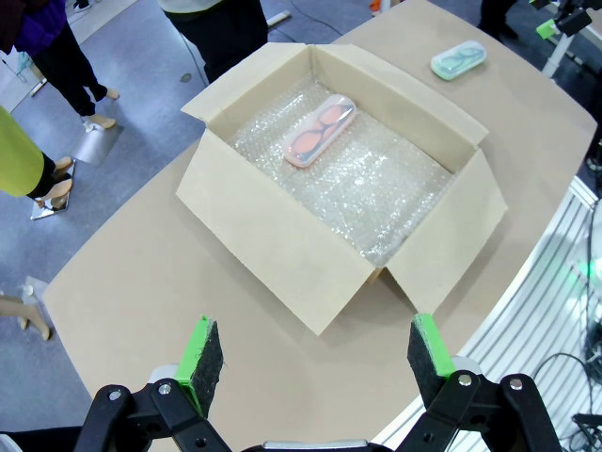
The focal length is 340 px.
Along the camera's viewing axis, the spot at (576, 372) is 537 millimeters out.
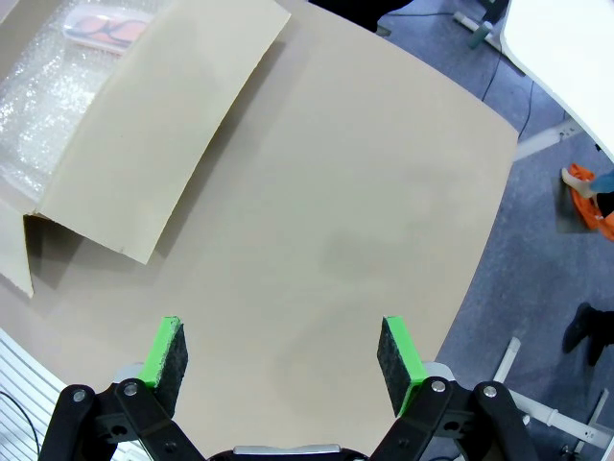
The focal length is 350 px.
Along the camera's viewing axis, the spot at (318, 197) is 388 millimeters out.
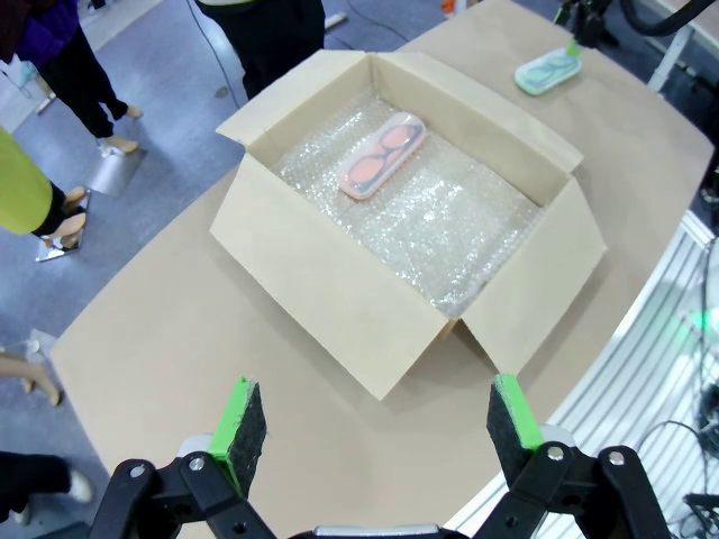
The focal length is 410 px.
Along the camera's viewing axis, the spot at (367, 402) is 491 millimeters out.
